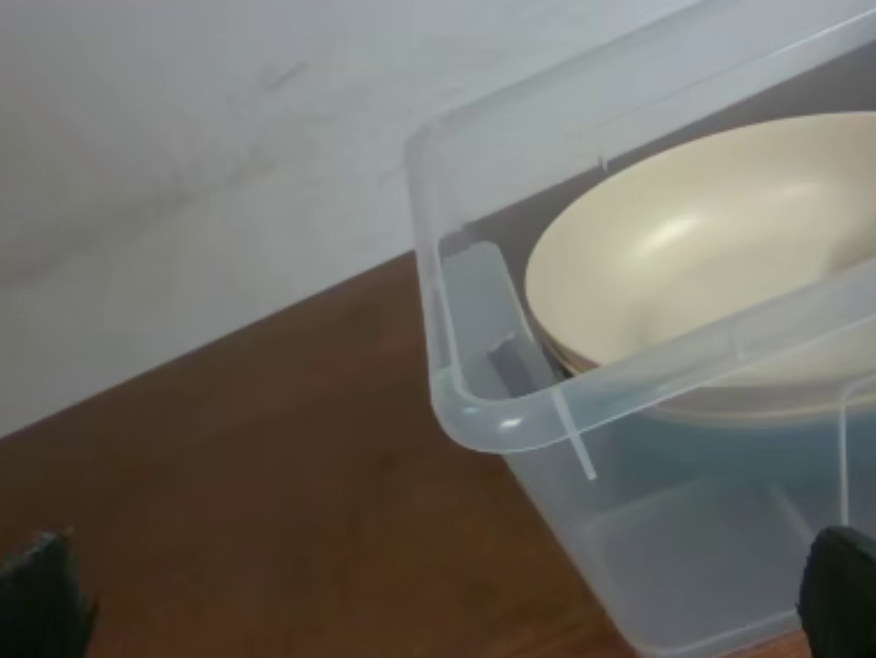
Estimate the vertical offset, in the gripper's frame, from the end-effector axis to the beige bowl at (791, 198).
0.045 metres down
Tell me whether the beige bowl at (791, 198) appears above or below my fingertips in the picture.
above
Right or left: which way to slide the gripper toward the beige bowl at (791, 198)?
right
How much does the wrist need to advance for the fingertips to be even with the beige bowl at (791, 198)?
approx. 0.292 metres
